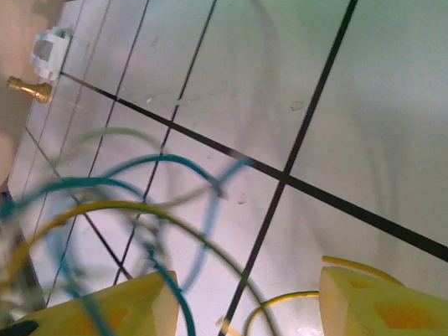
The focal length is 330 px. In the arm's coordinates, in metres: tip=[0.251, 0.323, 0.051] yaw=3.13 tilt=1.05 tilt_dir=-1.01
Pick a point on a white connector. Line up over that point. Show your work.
White connector: pixel (50, 50)
Where the gripper would land: (318, 285)
Gap right in the picture ≈ -0.330 m
Gap up in the picture ≈ 0.278 m
Picture right, in the arm's axes = (cos(yaw), sin(yaw)) = (cos(3.13), sin(3.13)) = (-1.000, 0.012)
Picture up, in the arm's axes = (-sin(yaw), cos(yaw)) = (-0.012, -1.000)
Move = gap right × picture right + gap up × picture up = -0.330 × (-1.000, 0.012) + 0.278 × (-0.012, -1.000) = (0.327, -0.282) m
Goal = tip + move = (0.251, 0.323) + (0.327, -0.282) = (0.578, 0.041) m
Distance to move = √(0.327² + (-0.282)²) = 0.432 m
Already lined up (within 0.02 m)? 0.432 ≥ 0.02, so no
